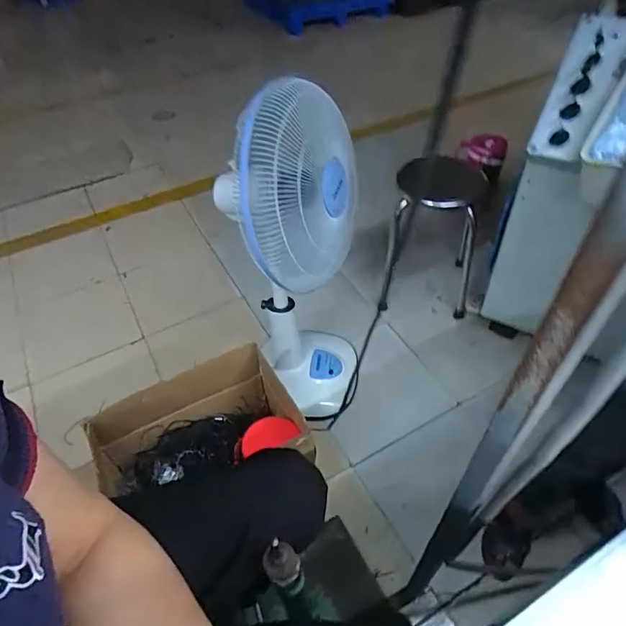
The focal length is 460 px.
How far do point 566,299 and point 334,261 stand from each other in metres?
0.86

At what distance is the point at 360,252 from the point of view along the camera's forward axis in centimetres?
178.8

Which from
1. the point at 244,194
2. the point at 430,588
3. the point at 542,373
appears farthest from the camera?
the point at 430,588

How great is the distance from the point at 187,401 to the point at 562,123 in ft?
3.80

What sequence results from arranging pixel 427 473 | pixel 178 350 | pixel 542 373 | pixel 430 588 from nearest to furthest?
pixel 542 373 → pixel 430 588 → pixel 427 473 → pixel 178 350

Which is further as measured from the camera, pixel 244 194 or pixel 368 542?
pixel 368 542

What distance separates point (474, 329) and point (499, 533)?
2.246 feet

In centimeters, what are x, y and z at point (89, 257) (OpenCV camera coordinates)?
(-96.2, -24.0, 197.3)

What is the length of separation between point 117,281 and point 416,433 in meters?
1.35

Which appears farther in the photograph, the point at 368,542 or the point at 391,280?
the point at 391,280

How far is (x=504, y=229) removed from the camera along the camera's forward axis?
1401mm

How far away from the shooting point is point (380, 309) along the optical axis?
5.644 feet

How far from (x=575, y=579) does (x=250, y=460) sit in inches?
15.17

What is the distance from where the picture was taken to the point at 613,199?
26.8 cm

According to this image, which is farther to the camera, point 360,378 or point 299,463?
point 360,378

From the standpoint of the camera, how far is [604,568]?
17.53 inches

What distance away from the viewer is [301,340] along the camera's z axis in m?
1.62

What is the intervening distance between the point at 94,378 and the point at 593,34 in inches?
69.74

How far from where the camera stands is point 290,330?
1672 mm

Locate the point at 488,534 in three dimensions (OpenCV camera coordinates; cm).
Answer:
(46.2, 58.2, 120.5)

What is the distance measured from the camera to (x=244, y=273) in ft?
6.69

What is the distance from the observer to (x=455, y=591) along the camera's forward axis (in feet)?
3.56

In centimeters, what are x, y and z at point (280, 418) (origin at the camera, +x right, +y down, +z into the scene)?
(-7.9, 26.0, 113.3)
